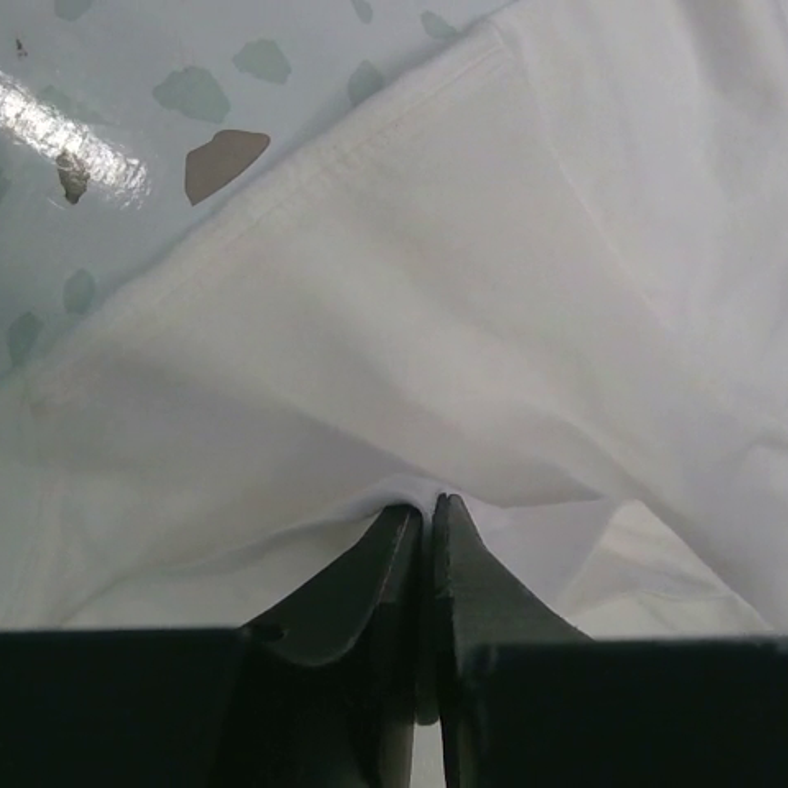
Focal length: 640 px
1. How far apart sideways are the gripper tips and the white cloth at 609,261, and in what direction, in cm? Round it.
Right 6 cm
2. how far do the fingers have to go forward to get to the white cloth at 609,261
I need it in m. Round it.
0.11 m
